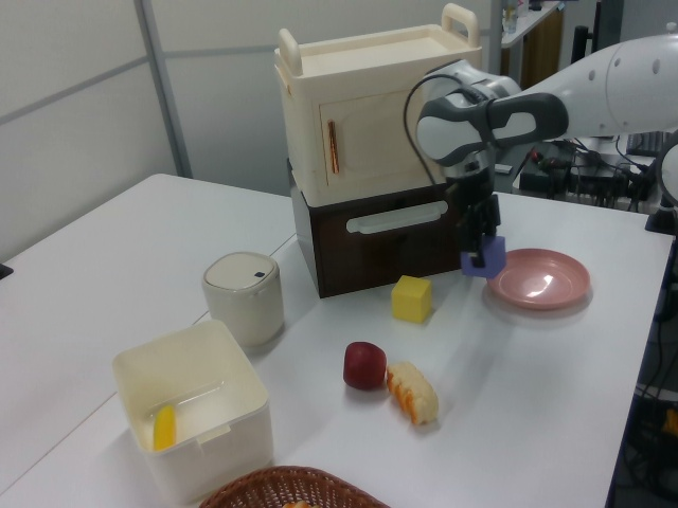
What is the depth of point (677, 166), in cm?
64.3
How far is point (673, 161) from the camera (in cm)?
64.7
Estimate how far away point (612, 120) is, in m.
0.760
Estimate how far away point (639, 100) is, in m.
0.717
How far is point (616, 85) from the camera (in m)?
0.735
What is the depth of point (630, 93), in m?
0.722
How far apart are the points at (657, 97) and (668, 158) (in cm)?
8.8
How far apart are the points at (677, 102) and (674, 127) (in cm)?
4.6
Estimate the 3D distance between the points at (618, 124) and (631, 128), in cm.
1.6
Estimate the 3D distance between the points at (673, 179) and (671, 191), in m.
0.016
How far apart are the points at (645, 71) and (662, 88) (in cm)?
2.8
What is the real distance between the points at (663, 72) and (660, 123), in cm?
6.1
